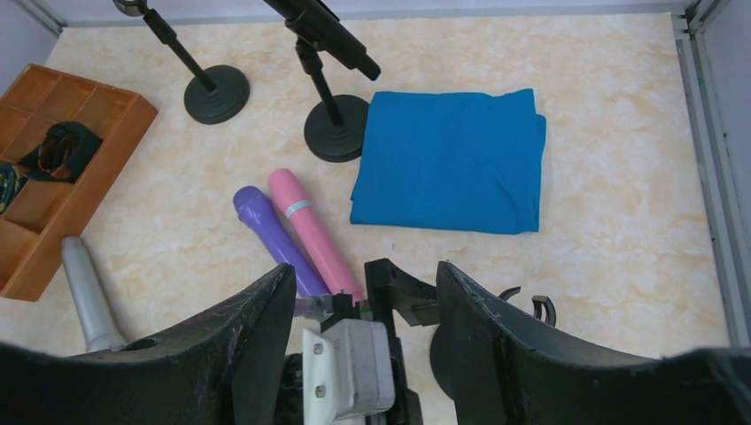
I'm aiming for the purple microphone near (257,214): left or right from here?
Left
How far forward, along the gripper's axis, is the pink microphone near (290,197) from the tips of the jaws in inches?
10 in
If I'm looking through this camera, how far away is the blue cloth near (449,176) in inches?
20 in
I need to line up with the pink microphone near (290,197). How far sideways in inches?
4 in left
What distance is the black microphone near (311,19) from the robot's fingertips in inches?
13 in
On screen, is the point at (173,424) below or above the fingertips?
Below
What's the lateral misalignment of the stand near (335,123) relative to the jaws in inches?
2 in left
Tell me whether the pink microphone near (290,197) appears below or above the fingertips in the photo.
Above
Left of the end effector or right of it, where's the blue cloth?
Right
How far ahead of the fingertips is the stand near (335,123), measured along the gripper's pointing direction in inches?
15 in
